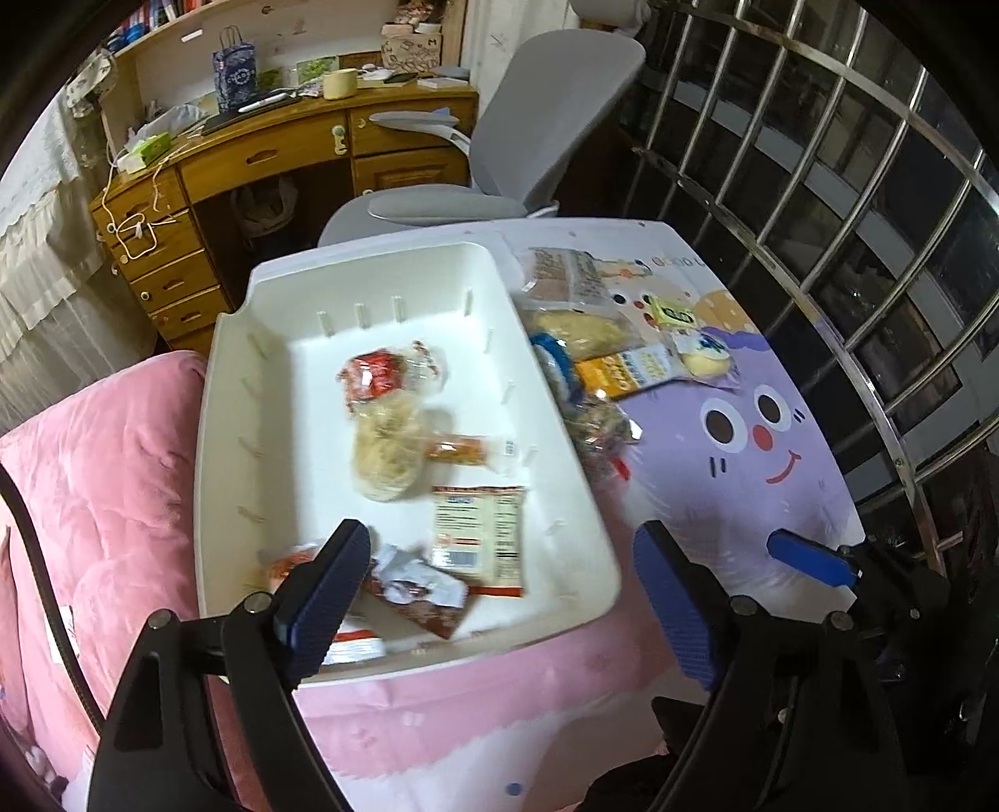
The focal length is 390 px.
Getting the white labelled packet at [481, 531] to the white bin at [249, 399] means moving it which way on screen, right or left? Left.
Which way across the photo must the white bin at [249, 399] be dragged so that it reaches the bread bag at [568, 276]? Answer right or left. Right.
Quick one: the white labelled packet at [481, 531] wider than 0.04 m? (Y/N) Y.
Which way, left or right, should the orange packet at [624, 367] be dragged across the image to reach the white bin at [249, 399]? Left.
